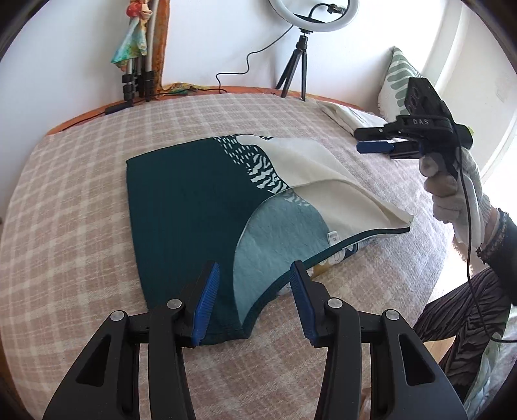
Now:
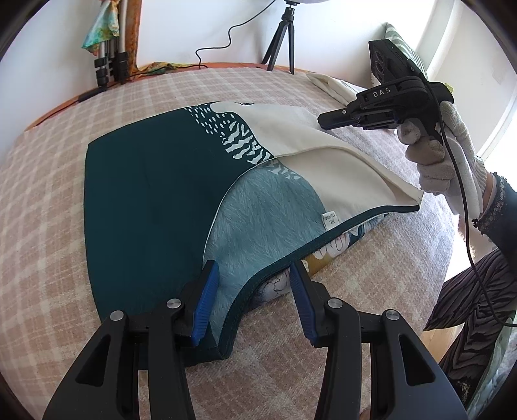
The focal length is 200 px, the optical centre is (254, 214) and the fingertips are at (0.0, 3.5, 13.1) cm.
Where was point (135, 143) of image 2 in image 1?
[174, 166]
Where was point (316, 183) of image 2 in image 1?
[322, 209]
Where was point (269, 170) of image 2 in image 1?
[285, 198]
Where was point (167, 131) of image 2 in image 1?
[202, 158]
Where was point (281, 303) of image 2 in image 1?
[289, 300]
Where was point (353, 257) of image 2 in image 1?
[347, 269]
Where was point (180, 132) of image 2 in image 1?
[211, 160]
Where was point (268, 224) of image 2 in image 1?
[285, 239]
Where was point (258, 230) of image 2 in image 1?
[277, 243]
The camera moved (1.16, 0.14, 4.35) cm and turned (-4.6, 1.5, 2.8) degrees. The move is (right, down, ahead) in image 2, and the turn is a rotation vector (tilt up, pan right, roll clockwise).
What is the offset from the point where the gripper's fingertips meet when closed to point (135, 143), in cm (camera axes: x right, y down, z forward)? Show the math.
Same point in image 1: (174, 166)
Lens distortion: too large to triangulate
Depth by eye ≈ 15.1 cm
Right of the camera ≈ -10.9 cm
Down from the camera ≈ -6.5 cm
Offset = (right, down, depth) - fingertips = (-10.9, -6.5, 15.1) - (0.0, 3.5, 13.1) = (-10.9, -10.0, 2.0) cm
Between the fingers? no
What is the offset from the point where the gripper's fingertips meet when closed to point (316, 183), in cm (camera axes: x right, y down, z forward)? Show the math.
Same point in image 1: (322, 209)
Lens distortion: small
Without the rotation = (322, 209) rotated by (4.6, -1.5, -2.8) degrees = (316, 190)
Disparity in y = 190 - 183 = 7 px, too small to triangulate
Depth by eye ≈ 15.6 cm
Right of the camera ≈ 5.1 cm
Down from the camera ≈ -2.5 cm
Offset = (right, down, depth) - fingertips = (5.1, -2.5, 15.6) - (0.0, 3.5, 13.1) = (5.1, -6.0, 2.5) cm
Between the fingers? no
